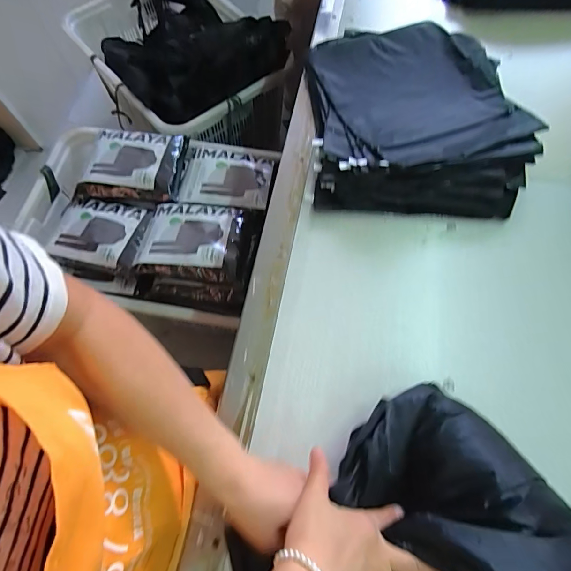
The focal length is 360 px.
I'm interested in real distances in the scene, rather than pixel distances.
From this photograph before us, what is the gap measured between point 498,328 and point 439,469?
24.2cm

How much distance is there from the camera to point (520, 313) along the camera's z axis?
0.506 metres

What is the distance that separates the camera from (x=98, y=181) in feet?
3.352

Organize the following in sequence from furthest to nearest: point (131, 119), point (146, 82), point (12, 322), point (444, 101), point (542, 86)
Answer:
1. point (131, 119)
2. point (146, 82)
3. point (542, 86)
4. point (444, 101)
5. point (12, 322)

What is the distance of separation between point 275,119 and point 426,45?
3.058 ft

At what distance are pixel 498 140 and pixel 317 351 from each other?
0.432m

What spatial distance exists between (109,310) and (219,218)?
0.678 m

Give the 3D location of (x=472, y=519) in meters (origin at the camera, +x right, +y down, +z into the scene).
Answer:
(0.162, 0.203, 0.309)

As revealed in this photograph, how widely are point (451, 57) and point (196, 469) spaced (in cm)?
78.5

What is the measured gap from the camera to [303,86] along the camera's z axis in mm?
697

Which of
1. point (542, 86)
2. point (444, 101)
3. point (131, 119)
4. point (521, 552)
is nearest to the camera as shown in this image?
point (521, 552)

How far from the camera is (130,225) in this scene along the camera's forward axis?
998mm

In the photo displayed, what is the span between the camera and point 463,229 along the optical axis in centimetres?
54.9

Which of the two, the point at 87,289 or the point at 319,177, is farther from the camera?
the point at 319,177

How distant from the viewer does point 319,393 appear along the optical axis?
45.5 centimetres

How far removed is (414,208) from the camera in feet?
1.807

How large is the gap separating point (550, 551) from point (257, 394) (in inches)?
12.03

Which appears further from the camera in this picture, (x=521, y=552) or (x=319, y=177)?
(x=319, y=177)

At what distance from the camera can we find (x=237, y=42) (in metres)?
1.120

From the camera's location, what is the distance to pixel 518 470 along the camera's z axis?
0.327 meters

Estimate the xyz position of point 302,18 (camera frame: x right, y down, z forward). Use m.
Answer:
(0.065, -1.006, 1.341)

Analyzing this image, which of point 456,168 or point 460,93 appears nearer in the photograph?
point 456,168

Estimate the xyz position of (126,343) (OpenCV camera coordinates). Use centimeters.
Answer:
(-13.3, 4.9, 29.7)
